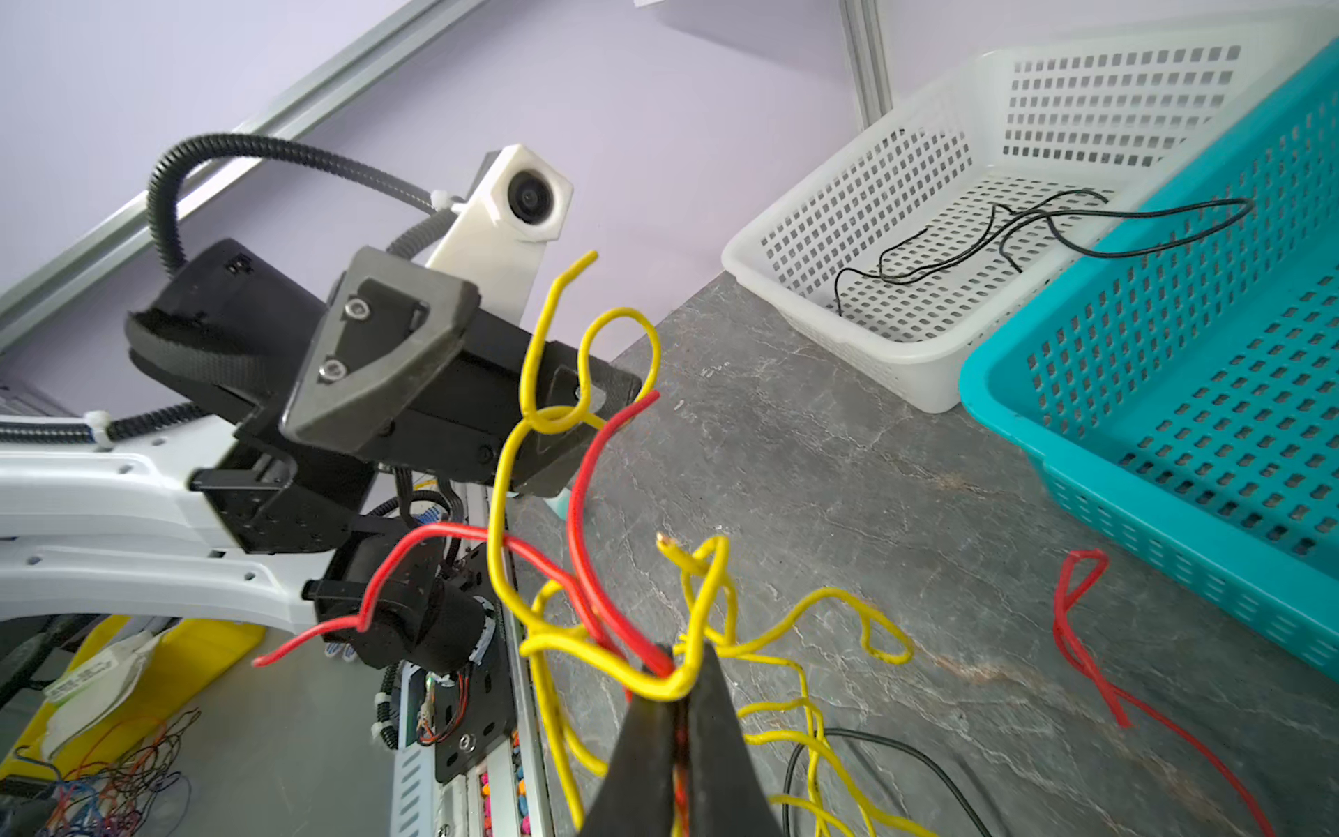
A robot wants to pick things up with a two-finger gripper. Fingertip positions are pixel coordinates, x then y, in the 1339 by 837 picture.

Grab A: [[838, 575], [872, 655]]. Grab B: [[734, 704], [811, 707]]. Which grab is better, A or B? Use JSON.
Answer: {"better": "A", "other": "misses"}

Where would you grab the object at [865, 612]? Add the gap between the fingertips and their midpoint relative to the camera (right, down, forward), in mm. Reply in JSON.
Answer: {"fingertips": [[817, 583], [829, 628]], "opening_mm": 28, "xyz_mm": [96, 124, 308]}

